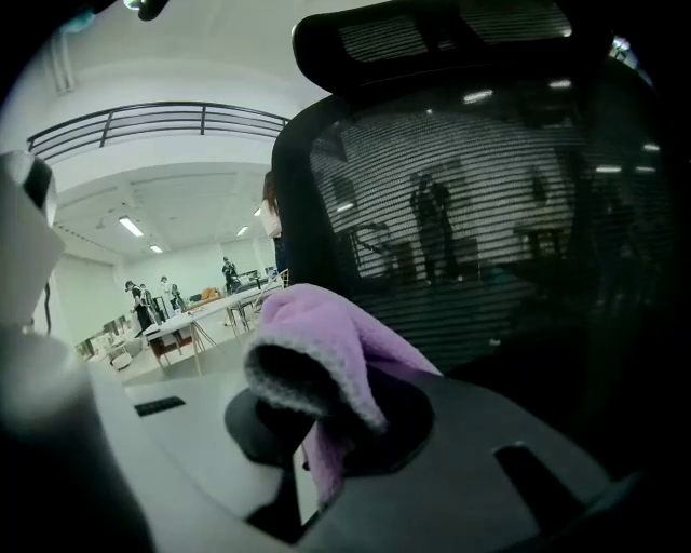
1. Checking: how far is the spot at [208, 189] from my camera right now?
239.1 cm
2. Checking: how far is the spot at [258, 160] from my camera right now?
195.7 cm
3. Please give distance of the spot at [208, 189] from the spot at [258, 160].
135.5 cm
